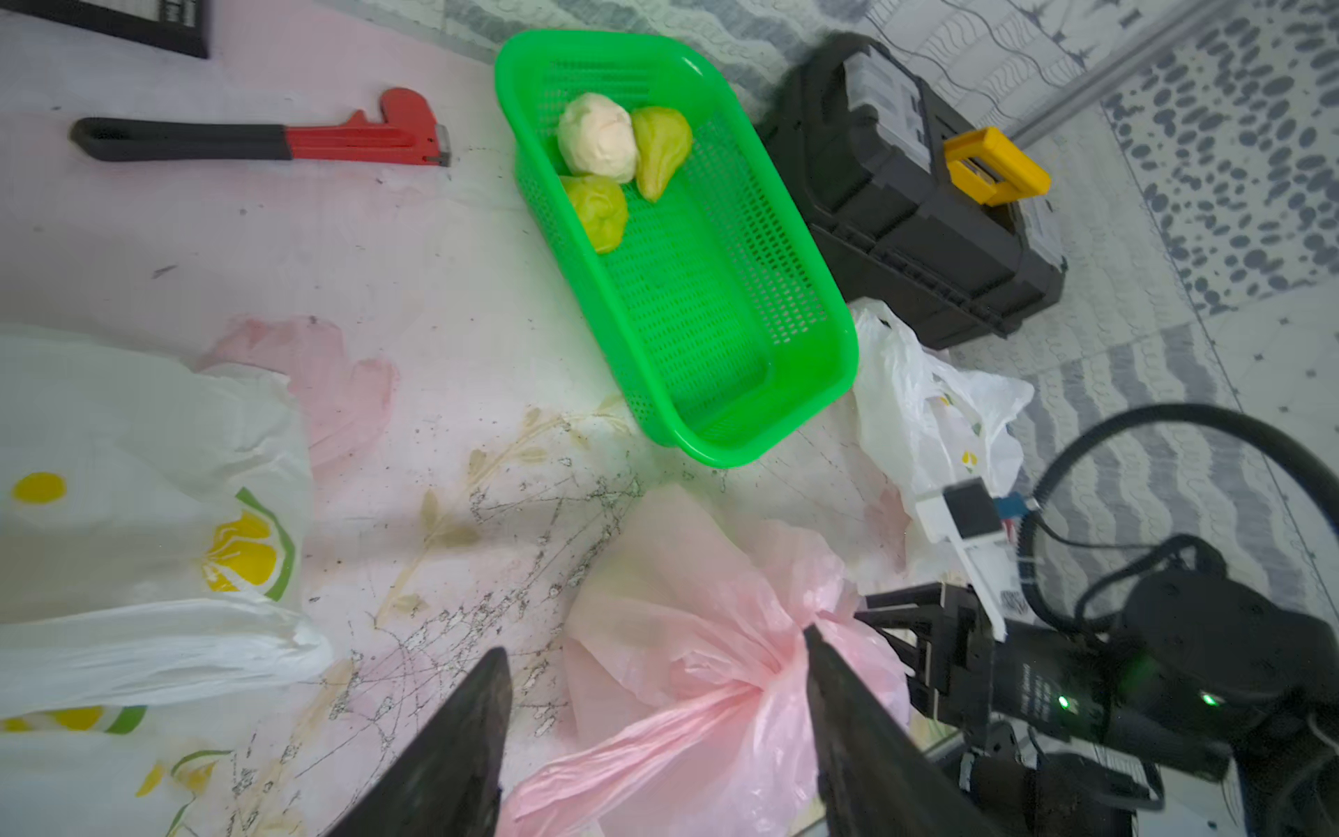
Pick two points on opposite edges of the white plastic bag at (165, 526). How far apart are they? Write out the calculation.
Actual size ≈ 14.0 cm
Edges: (165, 358), (165, 702)
Size in the image = 702 − 358 = 344 px
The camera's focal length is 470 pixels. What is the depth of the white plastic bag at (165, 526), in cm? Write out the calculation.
Distance = focal length × actual size / size in the image = 470 × 14.0 / 344 = 19.1 cm
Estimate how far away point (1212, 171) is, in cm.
57.1
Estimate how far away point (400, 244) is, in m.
0.379
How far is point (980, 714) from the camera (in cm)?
28.3
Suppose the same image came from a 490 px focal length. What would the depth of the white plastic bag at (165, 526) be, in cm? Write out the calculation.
Distance = focal length × actual size / size in the image = 490 × 14.0 / 344 = 19.9 cm
